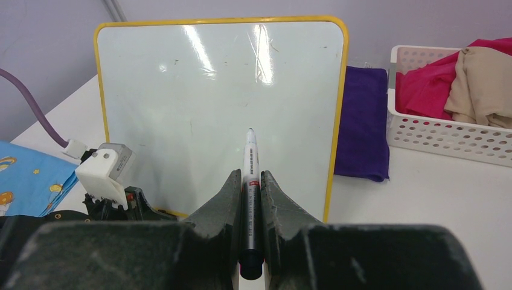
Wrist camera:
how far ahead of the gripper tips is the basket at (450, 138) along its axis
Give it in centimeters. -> Roughly 18.3 cm ahead of the tips.
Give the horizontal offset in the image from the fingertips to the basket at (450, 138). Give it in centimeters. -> 30.8 cm to the right.
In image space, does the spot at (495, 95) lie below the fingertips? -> No.
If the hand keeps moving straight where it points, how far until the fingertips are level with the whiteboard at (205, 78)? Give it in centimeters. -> 19.4 cm forward.
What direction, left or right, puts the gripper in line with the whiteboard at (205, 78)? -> Left, no doubt.
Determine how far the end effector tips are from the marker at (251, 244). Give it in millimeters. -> Around 56 mm to the marker at (251, 244).
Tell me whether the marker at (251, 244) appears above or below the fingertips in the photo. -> The marker at (251, 244) appears below the fingertips in the photo.
